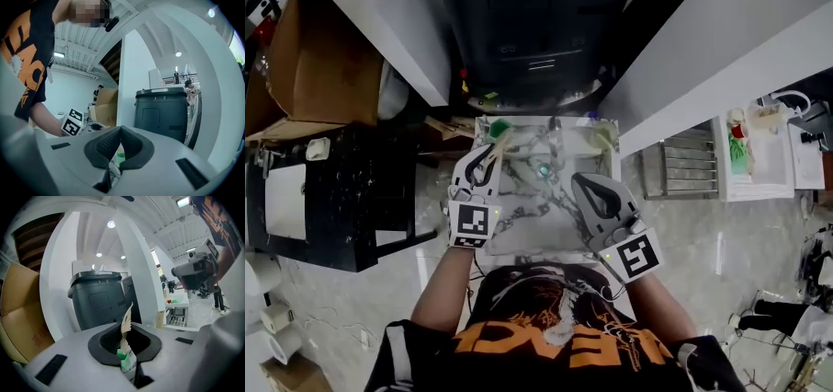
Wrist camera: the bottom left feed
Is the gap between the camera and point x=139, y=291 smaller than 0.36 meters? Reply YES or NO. NO
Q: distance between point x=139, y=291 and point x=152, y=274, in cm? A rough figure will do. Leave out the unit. 22
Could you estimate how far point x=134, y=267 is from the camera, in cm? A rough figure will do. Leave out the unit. 61
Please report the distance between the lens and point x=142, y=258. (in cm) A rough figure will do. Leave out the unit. 50
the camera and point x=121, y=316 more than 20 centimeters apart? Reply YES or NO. YES
